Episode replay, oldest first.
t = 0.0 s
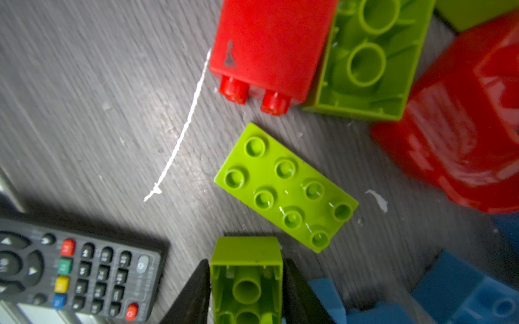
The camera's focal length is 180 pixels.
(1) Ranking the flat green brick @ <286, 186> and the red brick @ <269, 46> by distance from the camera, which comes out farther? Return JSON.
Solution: {"value": "flat green brick"}
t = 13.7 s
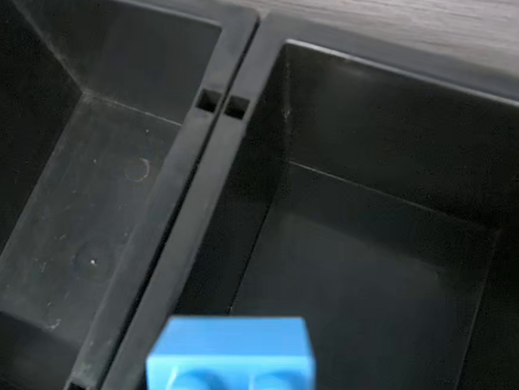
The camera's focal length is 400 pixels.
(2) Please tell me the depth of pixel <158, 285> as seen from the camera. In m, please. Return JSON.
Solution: {"value_m": 0.107}
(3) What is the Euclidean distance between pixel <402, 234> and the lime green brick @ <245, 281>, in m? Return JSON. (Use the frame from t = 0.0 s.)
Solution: {"value_m": 0.087}
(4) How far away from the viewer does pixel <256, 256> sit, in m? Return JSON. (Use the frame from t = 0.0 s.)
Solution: {"value_m": 0.083}
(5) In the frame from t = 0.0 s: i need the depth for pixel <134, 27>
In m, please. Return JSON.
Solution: {"value_m": 0.080}
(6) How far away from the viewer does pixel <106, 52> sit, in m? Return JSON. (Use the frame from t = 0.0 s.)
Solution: {"value_m": 0.081}
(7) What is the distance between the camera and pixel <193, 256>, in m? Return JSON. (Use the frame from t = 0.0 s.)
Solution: {"value_m": 0.102}
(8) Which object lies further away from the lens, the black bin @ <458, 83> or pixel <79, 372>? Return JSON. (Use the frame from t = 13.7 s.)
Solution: {"value": "black bin @ <458, 83>"}
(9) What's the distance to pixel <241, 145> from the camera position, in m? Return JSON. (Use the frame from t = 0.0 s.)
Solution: {"value_m": 0.081}
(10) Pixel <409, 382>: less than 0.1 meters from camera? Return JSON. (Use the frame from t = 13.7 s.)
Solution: {"value": false}
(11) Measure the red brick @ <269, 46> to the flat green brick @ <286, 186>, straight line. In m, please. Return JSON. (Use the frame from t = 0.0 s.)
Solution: {"value_m": 0.053}
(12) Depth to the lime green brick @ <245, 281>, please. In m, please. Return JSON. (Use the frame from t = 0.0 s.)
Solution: {"value_m": 0.089}
